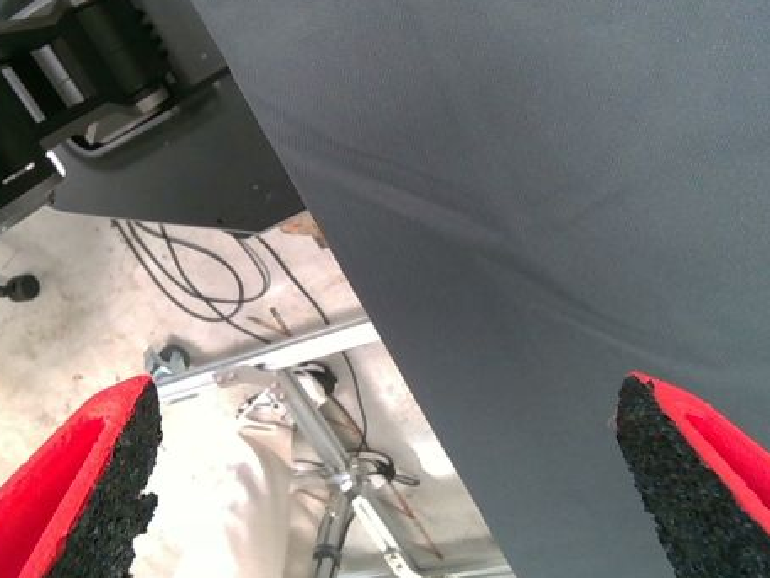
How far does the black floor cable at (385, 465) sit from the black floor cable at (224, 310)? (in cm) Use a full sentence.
Taking depth into account, the black floor cable at (224, 310) and the black floor cable at (385, 465) are 54.6 cm apart.
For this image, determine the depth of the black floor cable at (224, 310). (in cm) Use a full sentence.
In this image, the depth of the black floor cable at (224, 310) is roughly 148.7 cm.
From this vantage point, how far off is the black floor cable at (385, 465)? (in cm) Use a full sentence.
From the lens, the black floor cable at (385, 465) is about 158.0 cm away.
